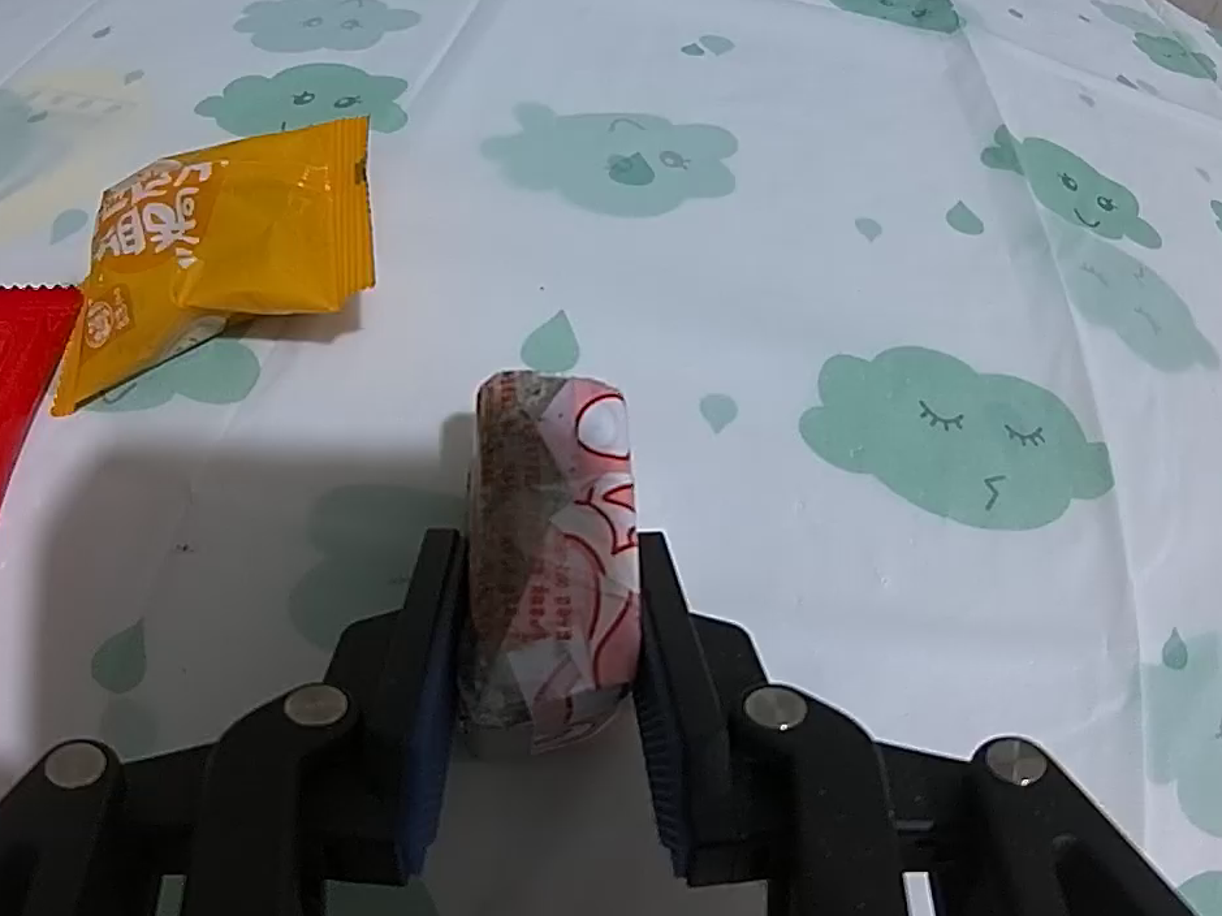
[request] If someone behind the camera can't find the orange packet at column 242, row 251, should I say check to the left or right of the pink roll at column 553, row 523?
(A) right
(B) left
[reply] (B)
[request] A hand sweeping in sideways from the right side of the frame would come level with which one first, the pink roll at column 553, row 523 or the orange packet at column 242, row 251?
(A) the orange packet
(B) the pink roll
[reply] (B)
